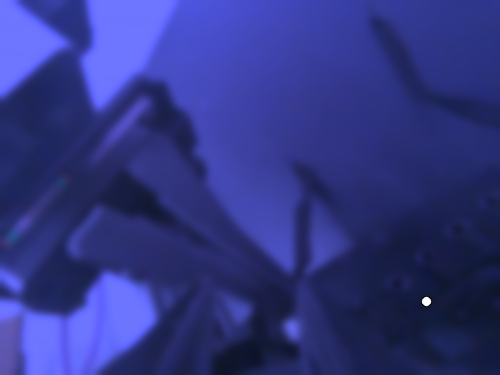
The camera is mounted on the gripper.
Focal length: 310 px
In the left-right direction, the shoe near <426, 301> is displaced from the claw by 6.7 cm to the right.
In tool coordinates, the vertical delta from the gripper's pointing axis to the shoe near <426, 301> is 1.9 cm down.
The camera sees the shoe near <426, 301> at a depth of 11.8 cm.
